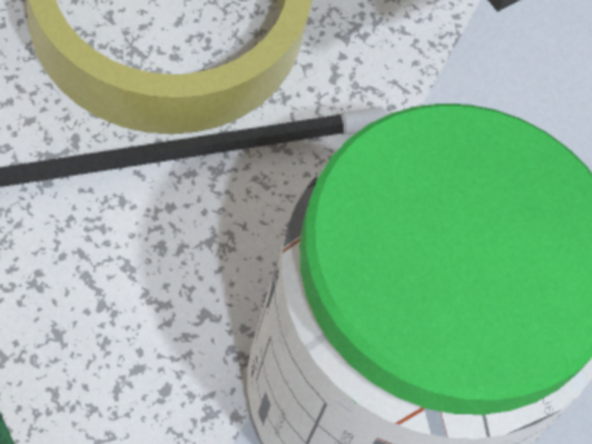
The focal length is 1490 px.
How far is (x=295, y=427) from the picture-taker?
394 millimetres

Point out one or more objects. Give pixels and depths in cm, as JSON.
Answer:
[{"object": "pencil", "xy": [159, 151], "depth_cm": 46.3}, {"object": "jar", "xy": [433, 312], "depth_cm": 34.0}]

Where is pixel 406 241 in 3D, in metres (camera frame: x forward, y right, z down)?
(0.347, 0.025, 0.004)

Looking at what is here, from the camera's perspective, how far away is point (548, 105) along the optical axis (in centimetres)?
49.7

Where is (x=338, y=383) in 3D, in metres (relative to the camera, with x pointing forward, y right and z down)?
(0.351, 0.010, 0.037)

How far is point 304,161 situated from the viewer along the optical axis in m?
0.476

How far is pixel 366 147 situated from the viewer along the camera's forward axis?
14.02 inches

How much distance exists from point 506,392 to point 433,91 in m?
0.177

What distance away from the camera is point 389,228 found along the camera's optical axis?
0.348 meters

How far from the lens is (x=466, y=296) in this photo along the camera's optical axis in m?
0.343

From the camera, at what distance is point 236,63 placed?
1.511ft

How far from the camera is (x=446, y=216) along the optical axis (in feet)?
1.151
